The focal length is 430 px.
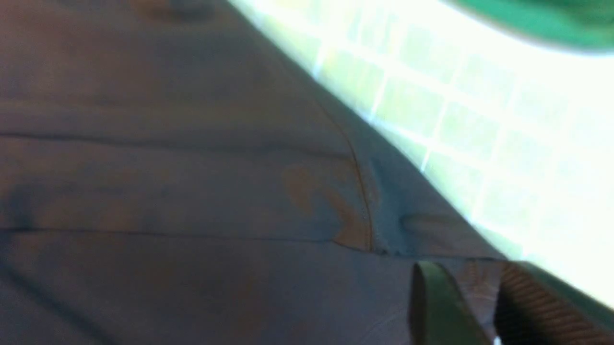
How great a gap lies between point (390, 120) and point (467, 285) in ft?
0.41

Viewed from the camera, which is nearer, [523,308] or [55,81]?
[523,308]

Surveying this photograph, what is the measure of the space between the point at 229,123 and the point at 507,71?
19.7cm

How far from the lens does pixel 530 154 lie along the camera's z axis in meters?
0.31

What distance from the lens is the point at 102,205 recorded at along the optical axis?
26.5 cm

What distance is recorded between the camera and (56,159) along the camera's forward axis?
10.25 inches

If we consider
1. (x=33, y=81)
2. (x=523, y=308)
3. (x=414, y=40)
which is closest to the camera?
(x=523, y=308)

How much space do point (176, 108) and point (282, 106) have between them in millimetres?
66

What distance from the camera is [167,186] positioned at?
270 mm

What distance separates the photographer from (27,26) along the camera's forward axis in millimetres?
253

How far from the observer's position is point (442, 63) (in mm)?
301

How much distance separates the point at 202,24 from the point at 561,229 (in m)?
0.29

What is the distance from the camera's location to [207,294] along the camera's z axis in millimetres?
274

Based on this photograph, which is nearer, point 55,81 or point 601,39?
point 55,81

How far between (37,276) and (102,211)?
5.3 cm

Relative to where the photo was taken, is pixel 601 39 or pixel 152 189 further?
pixel 601 39

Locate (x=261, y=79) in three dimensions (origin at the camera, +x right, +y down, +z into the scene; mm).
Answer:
(-35, -64, 277)

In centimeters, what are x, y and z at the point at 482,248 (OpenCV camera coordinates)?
(11.5, 4.7, 30.2)

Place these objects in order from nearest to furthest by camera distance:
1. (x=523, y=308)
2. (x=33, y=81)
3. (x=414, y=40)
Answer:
(x=523, y=308) → (x=33, y=81) → (x=414, y=40)

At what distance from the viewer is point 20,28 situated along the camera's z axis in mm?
253

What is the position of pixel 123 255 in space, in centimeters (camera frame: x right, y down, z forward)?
(-11.7, 4.6, 26.6)

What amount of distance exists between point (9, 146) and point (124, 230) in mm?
81

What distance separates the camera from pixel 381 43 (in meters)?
0.29
